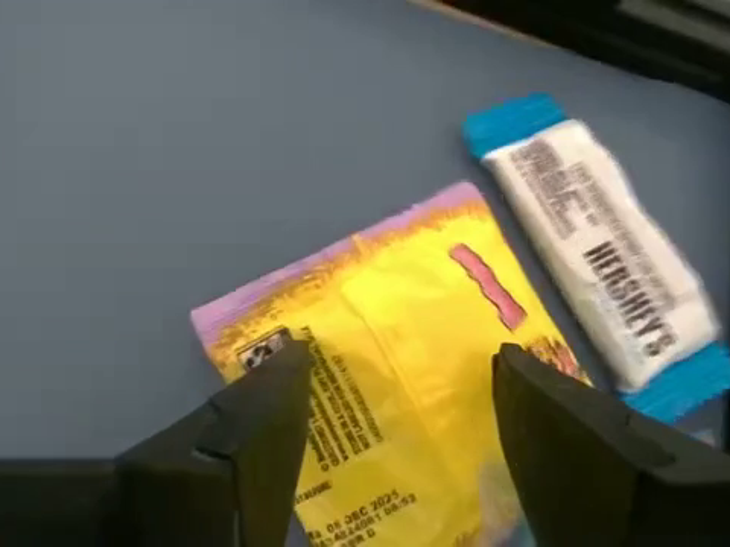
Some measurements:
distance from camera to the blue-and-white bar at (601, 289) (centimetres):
12.0
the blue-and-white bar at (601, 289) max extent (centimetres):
9.0
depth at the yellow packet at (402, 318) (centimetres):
11.5
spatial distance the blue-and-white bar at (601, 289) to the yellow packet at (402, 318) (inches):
2.0
